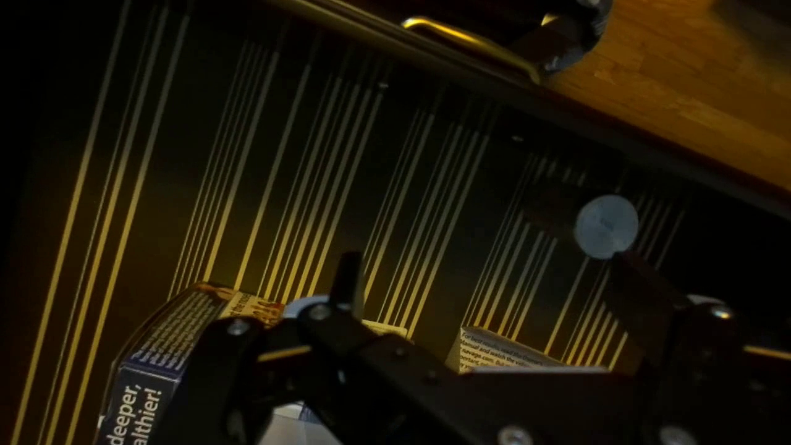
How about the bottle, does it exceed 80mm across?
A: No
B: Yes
A

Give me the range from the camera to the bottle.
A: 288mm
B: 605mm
A

